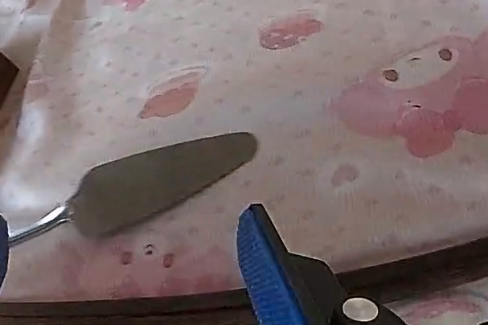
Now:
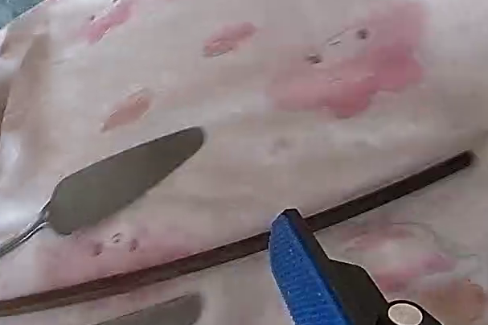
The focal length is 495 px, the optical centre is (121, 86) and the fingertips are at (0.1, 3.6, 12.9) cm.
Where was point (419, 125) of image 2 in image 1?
out of view
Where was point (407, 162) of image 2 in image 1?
[482, 221]
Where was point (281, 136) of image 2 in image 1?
[346, 163]
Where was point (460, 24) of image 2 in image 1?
out of view
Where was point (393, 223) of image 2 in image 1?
[460, 290]
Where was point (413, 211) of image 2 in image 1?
[484, 280]
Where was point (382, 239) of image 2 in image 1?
[444, 308]
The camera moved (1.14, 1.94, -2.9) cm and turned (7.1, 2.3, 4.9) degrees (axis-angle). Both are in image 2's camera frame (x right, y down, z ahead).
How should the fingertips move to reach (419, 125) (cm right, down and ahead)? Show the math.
In image 1: out of view, so can't triangulate
Depth ≈ 14.2 cm
Right of the camera ≈ 9.9 cm
Down from the camera ≈ 1.3 cm
Offset = (right, down, depth) - fingertips = (9.9, 1.3, 14.2) - (0.1, 3.6, 12.9) = (9.8, -2.3, 1.3) cm
Is that point where the fingertips would close? no
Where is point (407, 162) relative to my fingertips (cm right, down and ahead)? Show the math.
In image 1: (482, 221)
Lens distortion: too large to triangulate
Depth ≈ 13.8 cm
Right of the camera ≈ 9.1 cm
Down from the camera ≈ 2.5 cm
Offset = (right, down, depth) - fingertips = (9.1, 2.5, 13.8) - (0.1, 3.6, 12.9) = (9.0, -1.1, 0.9) cm
Is that point where the fingertips would close? no
